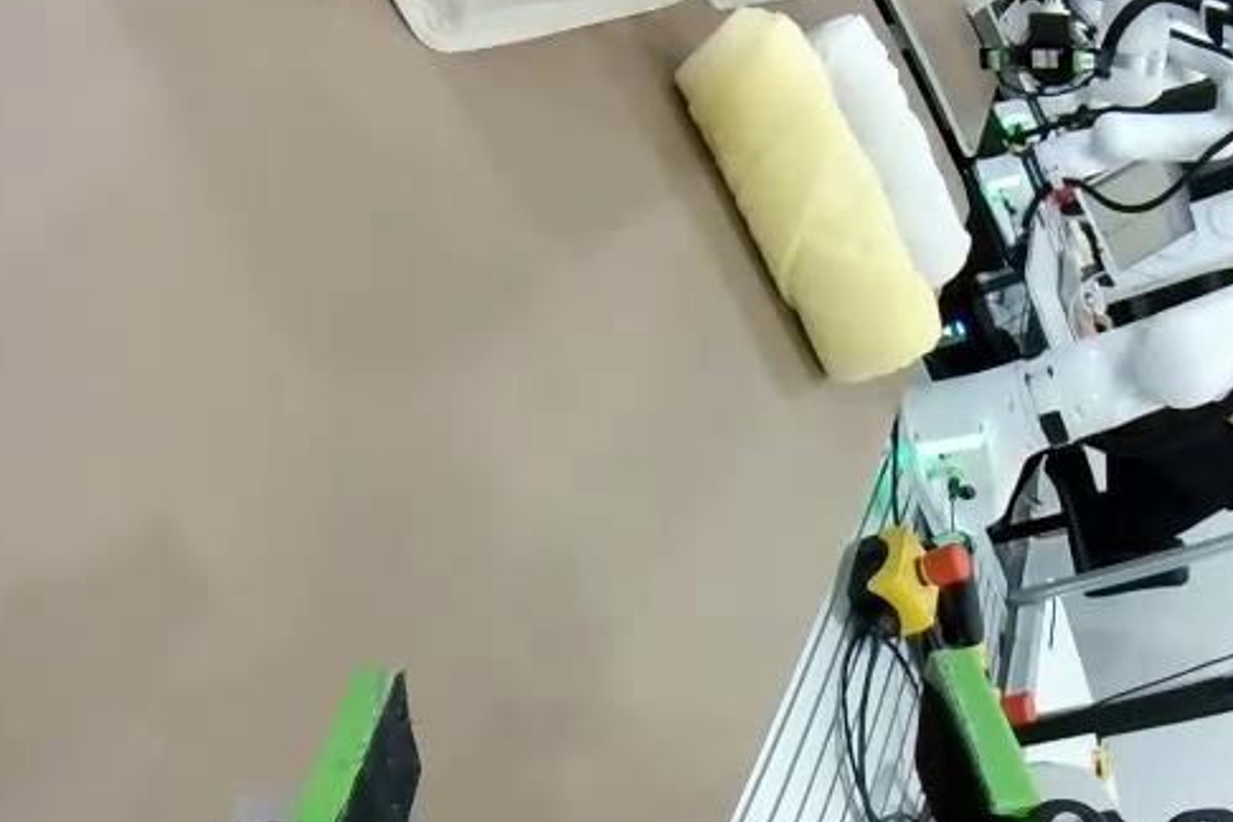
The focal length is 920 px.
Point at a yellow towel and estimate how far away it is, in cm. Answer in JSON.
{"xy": [813, 186], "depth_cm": 49.0}
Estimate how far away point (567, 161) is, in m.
0.395
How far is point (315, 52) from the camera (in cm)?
28.9
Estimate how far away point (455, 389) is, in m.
0.303
